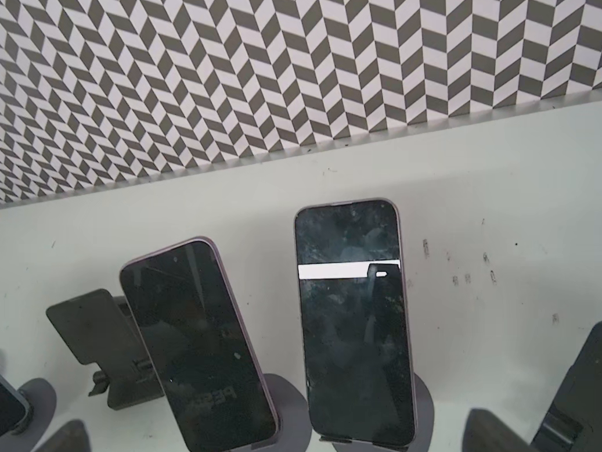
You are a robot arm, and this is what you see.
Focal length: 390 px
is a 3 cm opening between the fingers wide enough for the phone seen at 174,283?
nope

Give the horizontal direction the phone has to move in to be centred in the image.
right

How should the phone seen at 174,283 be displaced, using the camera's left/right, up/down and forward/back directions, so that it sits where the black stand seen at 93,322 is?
left: 9.7 cm, then down: 4.9 cm, then forward: 9.9 cm

